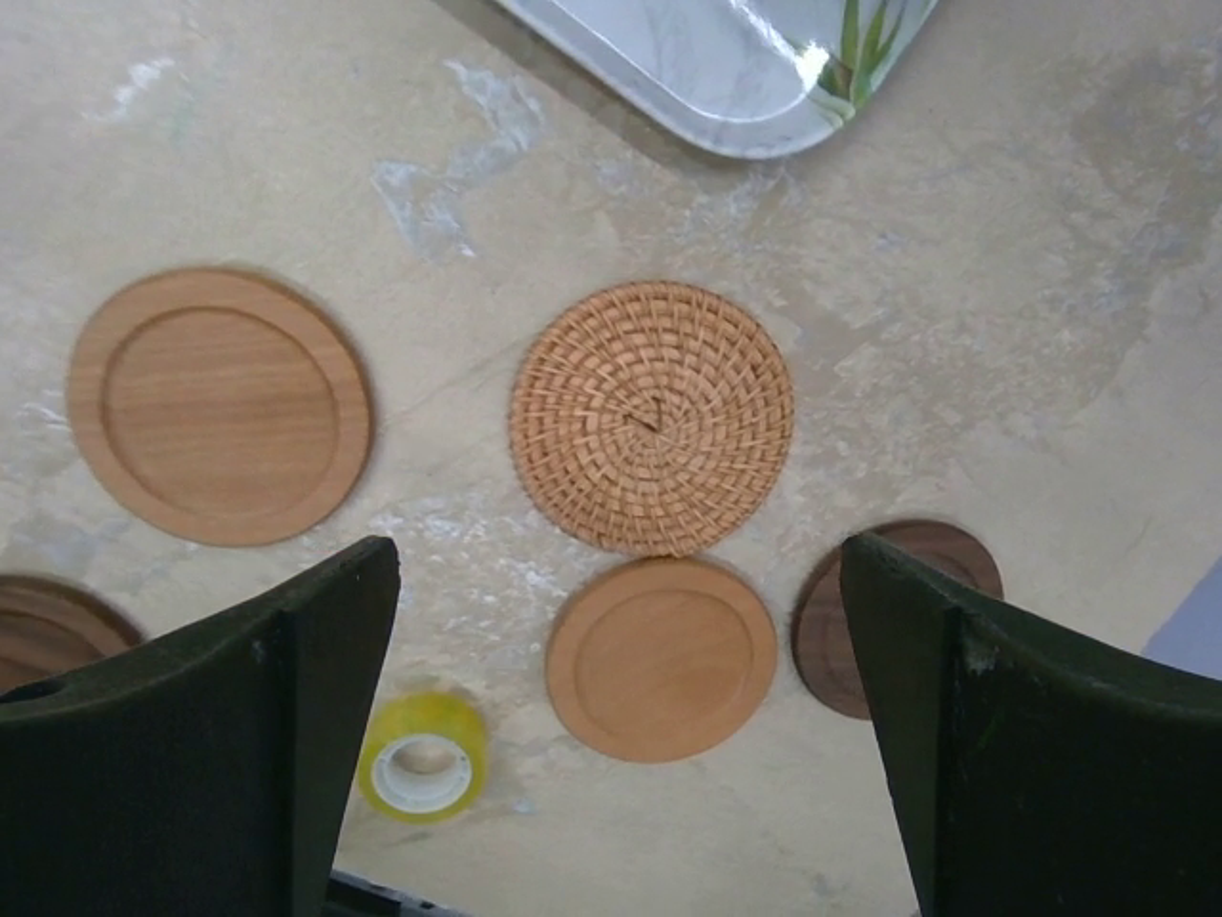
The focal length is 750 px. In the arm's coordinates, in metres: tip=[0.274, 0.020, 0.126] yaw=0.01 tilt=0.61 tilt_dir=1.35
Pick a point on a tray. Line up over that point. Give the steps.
Tray: pixel (749, 77)
Spot straight below the gripper: (569, 418)
Gap right in the picture ≈ 0.058 m
Gap up in the picture ≈ 0.106 m
Picture right, in the arm's axes = (cos(yaw), sin(yaw)) = (cos(0.01), sin(0.01)) = (1.000, 0.010)
Picture up, in the arm's axes = (-sin(yaw), cos(yaw)) = (-0.010, 1.000)
Move = gap right × picture right + gap up × picture up = 0.058 × (1.000, 0.010) + 0.106 × (-0.010, 1.000) = (0.057, 0.107) m
Target = tip + move = (0.274, 0.020) + (0.057, 0.107) = (0.331, 0.127) m
Distance to move = √(0.057² + 0.107²) = 0.121 m
Lined up before moving (within 0.02 m)? 0.121 ≥ 0.02, so no
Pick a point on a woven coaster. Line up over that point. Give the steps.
Woven coaster: pixel (652, 425)
Spot straight below the gripper: (569, 418)
Gap right in the picture ≈ 0.028 m
Gap up in the picture ≈ -0.003 m
Picture right, in the arm's axes = (cos(yaw), sin(yaw)) = (cos(0.01), sin(0.01)) = (1.000, 0.010)
Picture up, in the arm's axes = (-sin(yaw), cos(yaw)) = (-0.010, 1.000)
Move = gap right × picture right + gap up × picture up = 0.028 × (1.000, 0.010) + (-0.003) × (-0.010, 1.000) = (0.028, -0.003) m
Target = tip + move = (0.274, 0.020) + (0.028, -0.003) = (0.302, 0.017) m
Distance to move = √(0.028² + (-0.003)²) = 0.028 m
Lined up before moving (within 0.02 m)? 0.028 ≥ 0.02, so no
